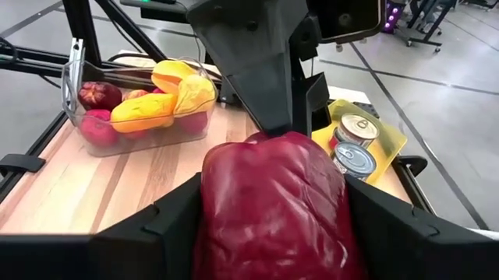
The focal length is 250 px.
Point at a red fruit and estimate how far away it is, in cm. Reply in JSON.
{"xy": [99, 133], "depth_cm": 42.8}
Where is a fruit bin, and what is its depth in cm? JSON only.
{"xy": [137, 109], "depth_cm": 43.4}
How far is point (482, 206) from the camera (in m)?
1.830
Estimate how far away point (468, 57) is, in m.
4.352
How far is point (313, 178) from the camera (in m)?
0.084
